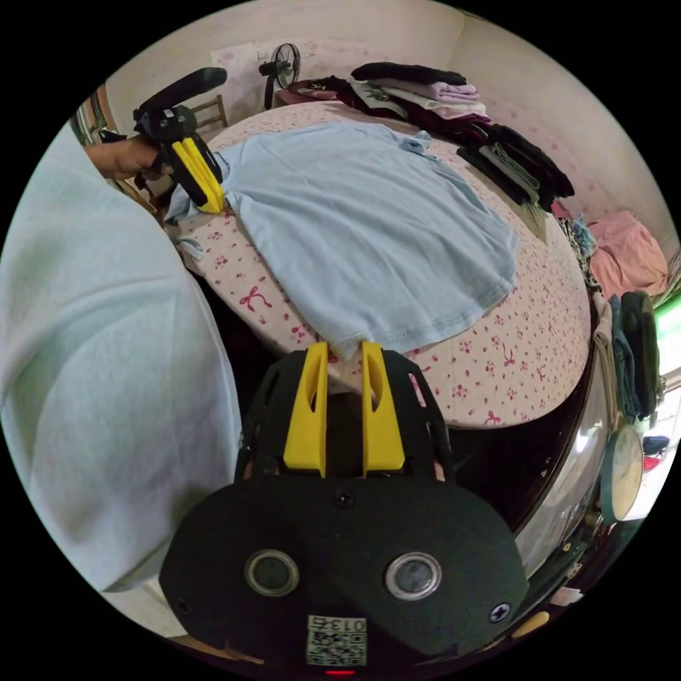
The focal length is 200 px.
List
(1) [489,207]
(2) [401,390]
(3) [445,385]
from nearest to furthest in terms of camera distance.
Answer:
(2) [401,390] < (3) [445,385] < (1) [489,207]

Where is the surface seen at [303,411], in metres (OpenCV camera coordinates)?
(-0.016, 0.025, 0.075)

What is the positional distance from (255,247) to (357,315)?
15.8cm

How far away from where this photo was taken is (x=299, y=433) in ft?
0.222

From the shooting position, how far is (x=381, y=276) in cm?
22.3

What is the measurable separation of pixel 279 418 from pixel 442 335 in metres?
0.203

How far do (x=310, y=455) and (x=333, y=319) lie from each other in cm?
15.0

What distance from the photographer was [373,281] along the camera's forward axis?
0.220 metres

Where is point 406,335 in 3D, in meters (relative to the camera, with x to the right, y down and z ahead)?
(0.069, -0.012, 0.208)

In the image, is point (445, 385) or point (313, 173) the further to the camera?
point (313, 173)

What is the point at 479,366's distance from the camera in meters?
0.213

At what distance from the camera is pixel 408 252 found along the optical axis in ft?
0.779

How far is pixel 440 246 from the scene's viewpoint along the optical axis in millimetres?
248

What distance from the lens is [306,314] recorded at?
19.9 centimetres

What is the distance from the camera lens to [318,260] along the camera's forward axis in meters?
0.219

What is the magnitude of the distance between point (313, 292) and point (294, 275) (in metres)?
0.032

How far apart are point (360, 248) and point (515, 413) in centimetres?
30.7

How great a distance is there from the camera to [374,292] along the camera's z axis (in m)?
0.217

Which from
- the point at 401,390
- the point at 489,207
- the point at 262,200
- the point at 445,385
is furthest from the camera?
the point at 489,207

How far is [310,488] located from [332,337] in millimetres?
154

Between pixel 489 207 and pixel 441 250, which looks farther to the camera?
pixel 489 207

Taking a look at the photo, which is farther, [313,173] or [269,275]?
[313,173]

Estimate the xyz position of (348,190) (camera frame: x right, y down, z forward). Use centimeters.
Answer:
(1.0, -24.8, 25.9)
